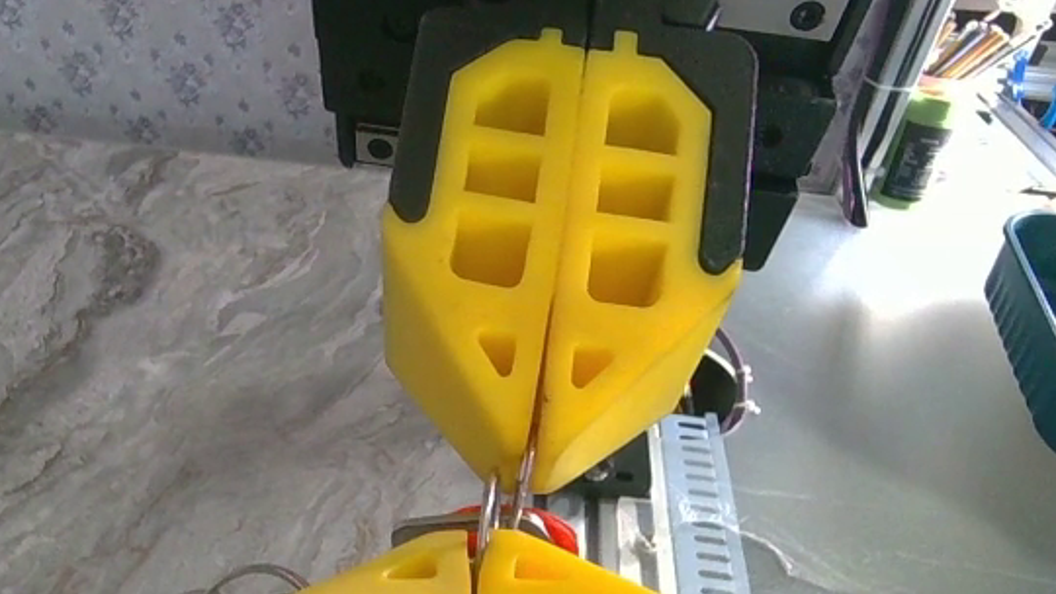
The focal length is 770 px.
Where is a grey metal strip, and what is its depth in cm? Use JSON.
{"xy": [712, 581], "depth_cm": 41.3}
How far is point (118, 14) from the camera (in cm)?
75.0
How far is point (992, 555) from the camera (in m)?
0.433
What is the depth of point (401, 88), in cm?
15.4
